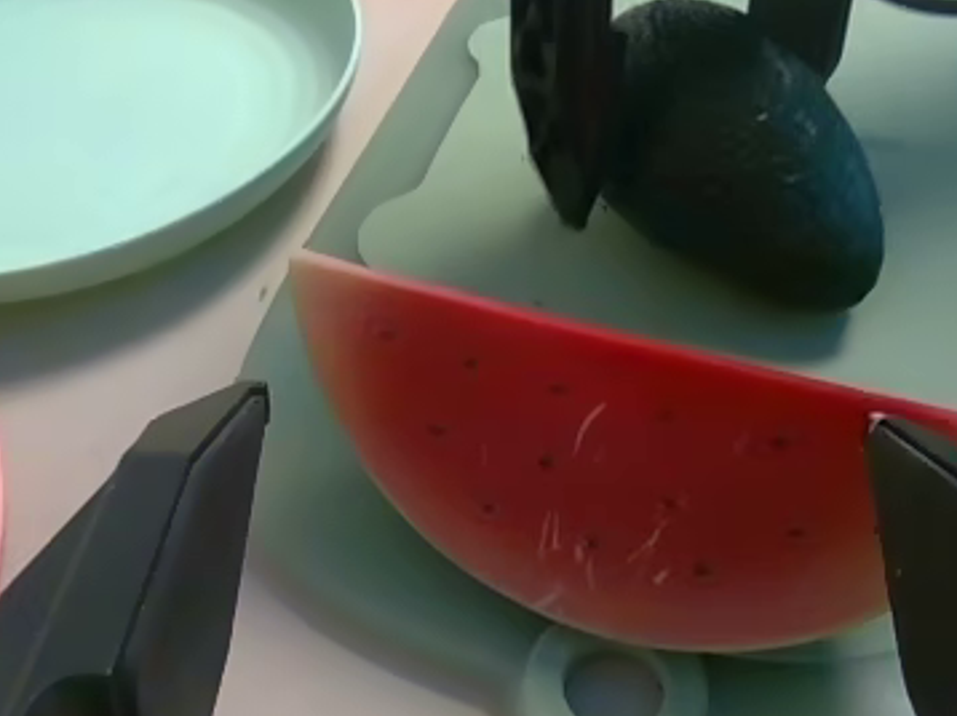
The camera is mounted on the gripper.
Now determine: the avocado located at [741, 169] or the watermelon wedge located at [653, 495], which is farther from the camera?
avocado
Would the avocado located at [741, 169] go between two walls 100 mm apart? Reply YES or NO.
YES
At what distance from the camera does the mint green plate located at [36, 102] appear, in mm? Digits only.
345
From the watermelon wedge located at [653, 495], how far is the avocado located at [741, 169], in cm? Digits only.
10.5
